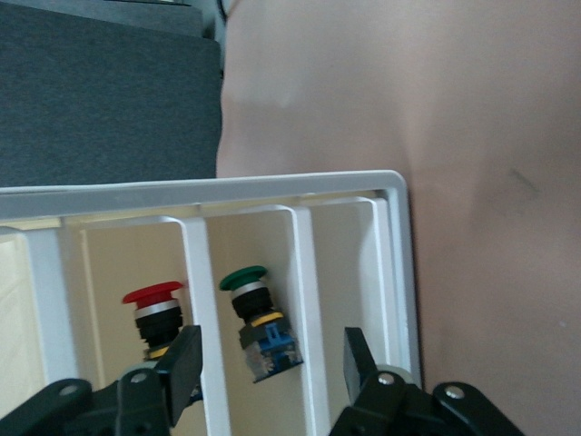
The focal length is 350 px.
### How far apart are the point at (178, 337) and the point at (310, 341) in real space, point to point in inches? Tell me briefly.
It comes to 3.8 in.

### From where this photo was taken, how far away is the green-capped button in inches? Tell me briefly.
Its depth is about 9.6 in.

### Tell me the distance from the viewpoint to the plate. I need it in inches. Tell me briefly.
I can't tell, because I don't see any plate.

